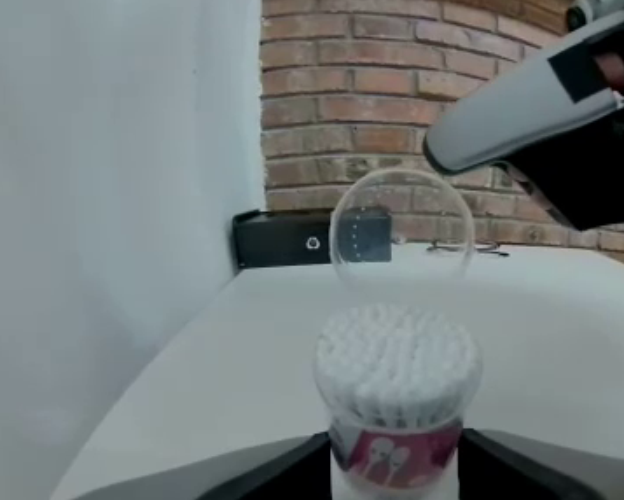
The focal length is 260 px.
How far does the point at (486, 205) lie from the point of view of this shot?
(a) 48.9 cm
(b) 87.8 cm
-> a
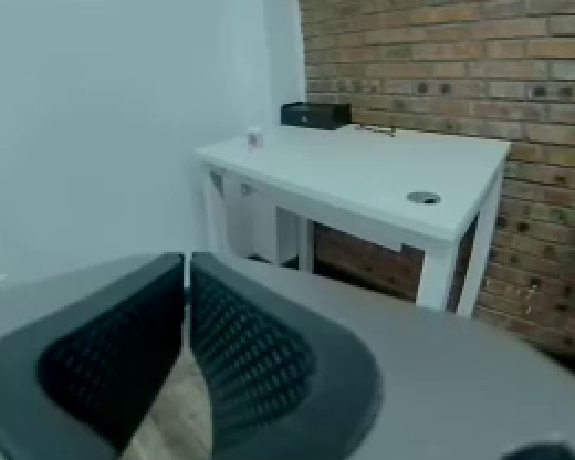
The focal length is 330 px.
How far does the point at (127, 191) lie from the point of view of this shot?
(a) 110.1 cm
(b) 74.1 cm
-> a
